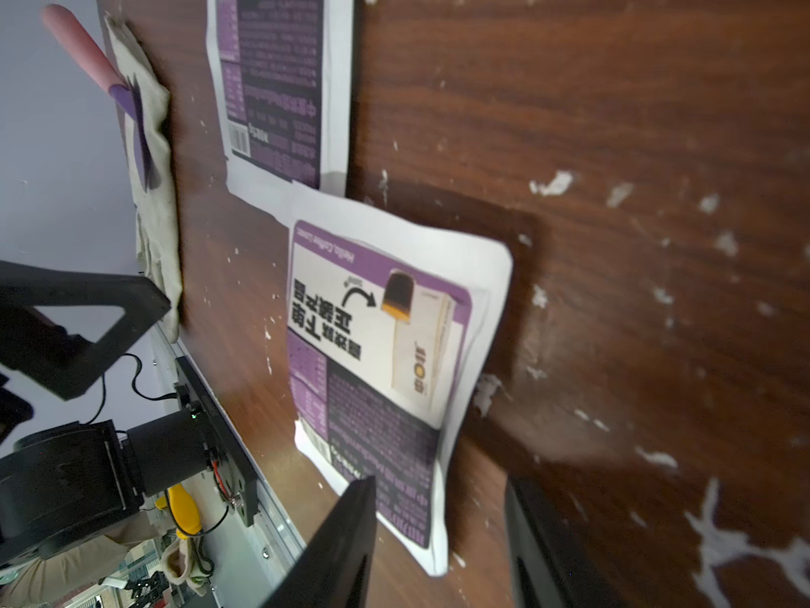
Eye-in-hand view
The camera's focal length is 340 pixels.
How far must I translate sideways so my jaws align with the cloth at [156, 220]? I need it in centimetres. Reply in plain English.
Looks like 24.4 centimeters left.

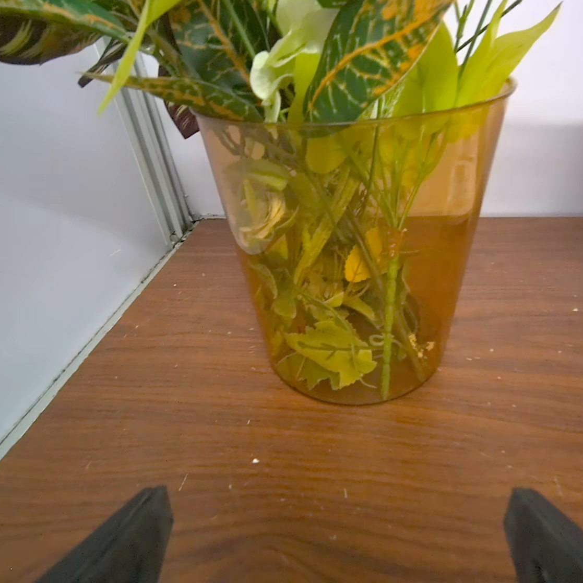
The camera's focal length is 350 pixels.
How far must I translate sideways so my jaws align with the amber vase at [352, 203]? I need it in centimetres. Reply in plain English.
Looks like 1.0 centimeters right.

